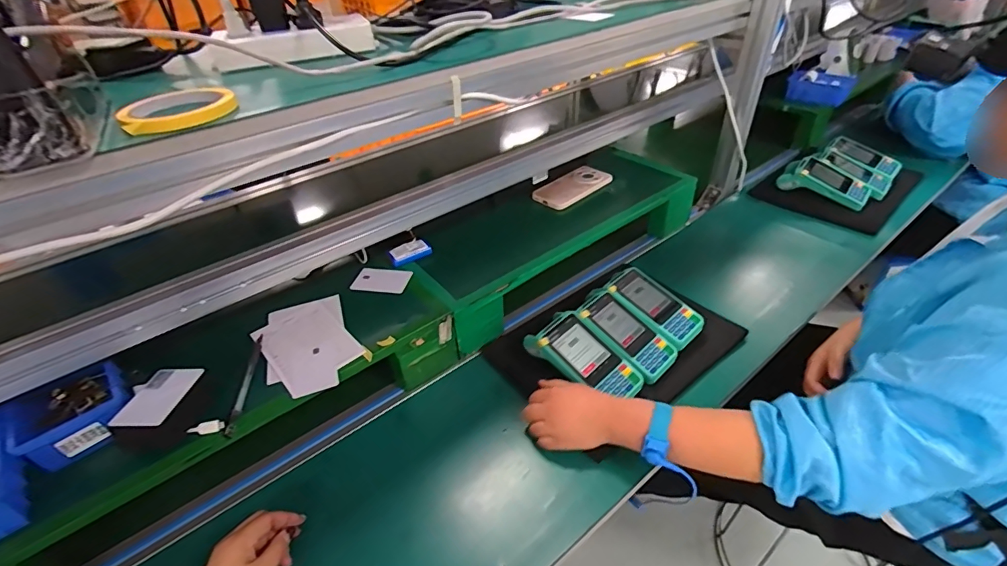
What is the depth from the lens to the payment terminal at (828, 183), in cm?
101.6
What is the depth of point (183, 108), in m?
0.42
